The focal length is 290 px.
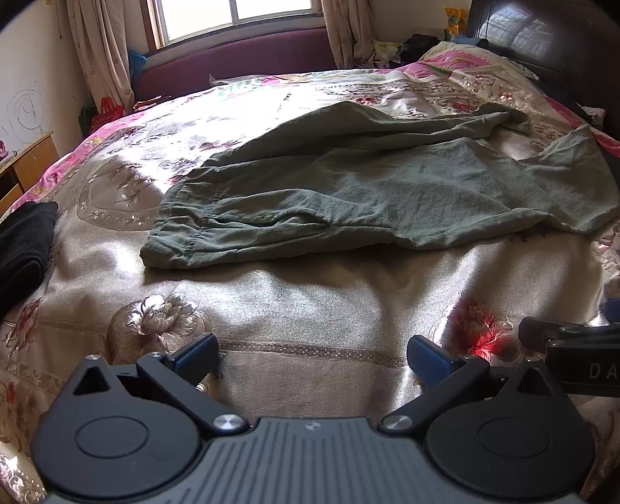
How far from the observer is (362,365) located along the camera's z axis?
0.480 feet

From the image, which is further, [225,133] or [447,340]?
[225,133]

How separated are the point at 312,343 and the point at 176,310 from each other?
89 millimetres

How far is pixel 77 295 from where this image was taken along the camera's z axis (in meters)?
0.188

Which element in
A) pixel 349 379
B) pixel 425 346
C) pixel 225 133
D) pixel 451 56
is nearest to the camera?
pixel 425 346

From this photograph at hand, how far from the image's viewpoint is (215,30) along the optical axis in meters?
1.622

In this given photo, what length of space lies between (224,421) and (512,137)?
0.608m

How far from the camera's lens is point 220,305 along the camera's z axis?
0.571 feet

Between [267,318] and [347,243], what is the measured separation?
3.30 inches

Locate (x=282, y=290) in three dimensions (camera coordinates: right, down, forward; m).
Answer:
(-0.020, 0.013, 0.187)

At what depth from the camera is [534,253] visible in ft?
0.667

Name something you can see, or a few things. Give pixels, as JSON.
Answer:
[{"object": "black headboard", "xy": [550, 42]}, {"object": "wooden cabinet", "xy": [23, 166]}, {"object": "padded window bench", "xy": [236, 62]}]

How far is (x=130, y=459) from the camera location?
4.1 cm

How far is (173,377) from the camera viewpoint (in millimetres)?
76

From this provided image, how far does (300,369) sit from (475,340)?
4.24 inches

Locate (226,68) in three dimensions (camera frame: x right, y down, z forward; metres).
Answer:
(-0.654, -1.527, 1.730)

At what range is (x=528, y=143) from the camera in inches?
15.13

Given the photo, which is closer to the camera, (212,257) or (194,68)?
(212,257)
